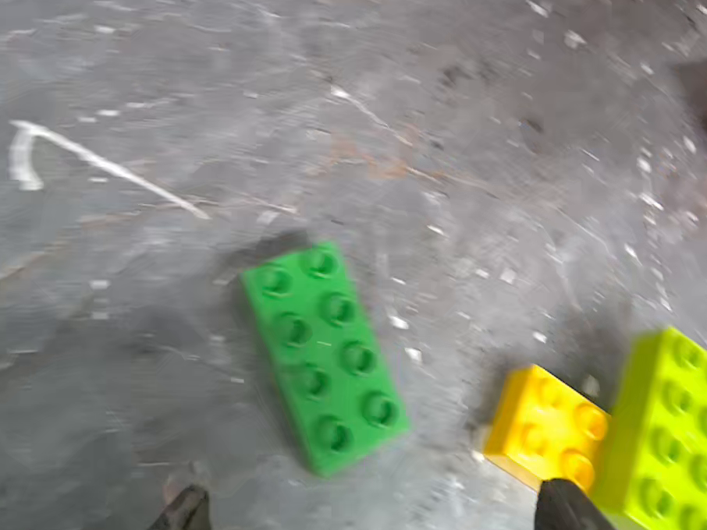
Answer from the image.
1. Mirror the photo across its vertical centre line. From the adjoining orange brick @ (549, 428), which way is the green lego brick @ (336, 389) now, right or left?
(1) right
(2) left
(1) right
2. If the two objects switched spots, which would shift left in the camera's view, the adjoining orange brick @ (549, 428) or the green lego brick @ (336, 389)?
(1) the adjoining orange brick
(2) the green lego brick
(1) the adjoining orange brick
